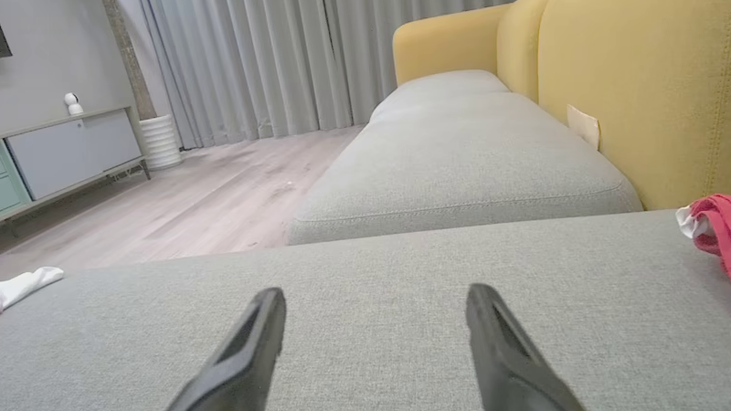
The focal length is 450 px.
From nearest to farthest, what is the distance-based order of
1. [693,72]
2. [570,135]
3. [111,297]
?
[111,297]
[693,72]
[570,135]

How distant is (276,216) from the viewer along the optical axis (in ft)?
6.28

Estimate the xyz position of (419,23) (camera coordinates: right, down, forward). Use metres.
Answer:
(0.336, -1.113, 2.922)

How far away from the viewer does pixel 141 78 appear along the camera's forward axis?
3.46 m

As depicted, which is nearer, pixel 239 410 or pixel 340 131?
pixel 239 410

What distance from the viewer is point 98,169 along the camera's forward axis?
8.979 ft

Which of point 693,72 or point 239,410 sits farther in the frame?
point 693,72

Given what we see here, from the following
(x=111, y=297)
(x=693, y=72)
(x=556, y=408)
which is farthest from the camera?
(x=693, y=72)

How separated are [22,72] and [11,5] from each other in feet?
1.27

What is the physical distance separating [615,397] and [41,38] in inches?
144.83

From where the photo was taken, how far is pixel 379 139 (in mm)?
1103

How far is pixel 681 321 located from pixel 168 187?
116.81 inches

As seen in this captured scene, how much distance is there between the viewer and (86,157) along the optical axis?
2.66 m

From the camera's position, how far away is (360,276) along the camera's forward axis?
0.39 m

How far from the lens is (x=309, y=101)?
404.0 cm

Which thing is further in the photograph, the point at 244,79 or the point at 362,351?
the point at 244,79

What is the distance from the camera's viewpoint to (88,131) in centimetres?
269.8

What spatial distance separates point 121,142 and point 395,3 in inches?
89.12

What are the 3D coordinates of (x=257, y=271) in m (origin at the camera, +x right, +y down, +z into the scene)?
(-0.109, 0.067, 0.450)

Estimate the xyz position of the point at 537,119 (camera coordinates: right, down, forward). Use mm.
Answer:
(403, -200, 1080)

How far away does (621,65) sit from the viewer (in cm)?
79.0

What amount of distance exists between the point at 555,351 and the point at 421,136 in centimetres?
79.4

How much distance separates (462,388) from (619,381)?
0.277 ft
